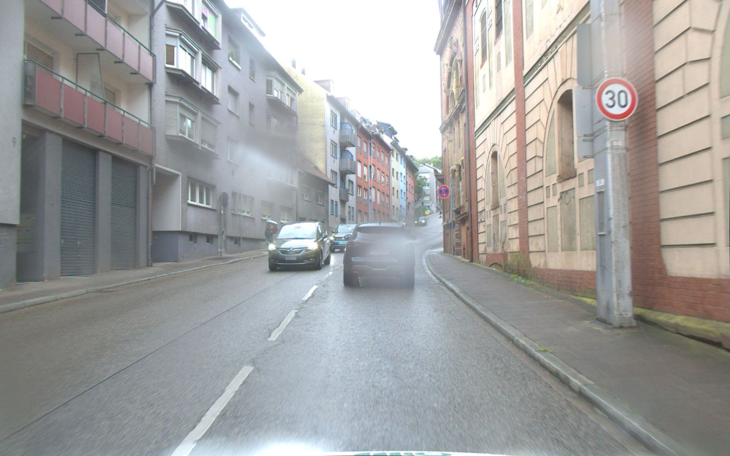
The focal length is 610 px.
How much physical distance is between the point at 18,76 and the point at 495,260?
47.3ft

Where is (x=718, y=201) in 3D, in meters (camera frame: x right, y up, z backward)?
(4.09, 0.25, -7.24)

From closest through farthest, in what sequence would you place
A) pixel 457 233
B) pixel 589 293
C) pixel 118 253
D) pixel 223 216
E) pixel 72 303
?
1. pixel 589 293
2. pixel 72 303
3. pixel 118 253
4. pixel 457 233
5. pixel 223 216

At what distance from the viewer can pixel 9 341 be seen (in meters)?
8.83

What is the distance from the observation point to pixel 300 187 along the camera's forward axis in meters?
48.6

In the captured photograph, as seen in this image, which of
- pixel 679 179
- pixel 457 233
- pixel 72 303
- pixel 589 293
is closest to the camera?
pixel 679 179

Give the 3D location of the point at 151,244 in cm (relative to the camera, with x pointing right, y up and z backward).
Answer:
(-860, -75, -2401)

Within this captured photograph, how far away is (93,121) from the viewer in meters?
19.1

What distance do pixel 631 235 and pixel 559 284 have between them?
399cm

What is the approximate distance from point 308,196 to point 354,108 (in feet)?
62.3

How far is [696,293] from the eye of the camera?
7.74 m

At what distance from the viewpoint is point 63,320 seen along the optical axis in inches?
426

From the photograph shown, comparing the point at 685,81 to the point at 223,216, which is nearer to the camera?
the point at 685,81

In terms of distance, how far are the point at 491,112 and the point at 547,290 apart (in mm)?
8498

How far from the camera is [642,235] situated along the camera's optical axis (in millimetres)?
9177

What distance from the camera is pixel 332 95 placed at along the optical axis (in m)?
57.2

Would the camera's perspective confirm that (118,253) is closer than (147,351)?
No

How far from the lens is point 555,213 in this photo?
44.4ft

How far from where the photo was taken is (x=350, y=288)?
14.7 metres

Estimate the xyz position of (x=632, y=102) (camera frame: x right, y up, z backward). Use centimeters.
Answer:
(370, 164, -869)

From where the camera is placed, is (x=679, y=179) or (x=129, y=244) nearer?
(x=679, y=179)

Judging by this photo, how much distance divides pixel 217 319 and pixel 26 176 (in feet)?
33.0

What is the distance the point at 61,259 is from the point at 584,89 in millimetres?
15143
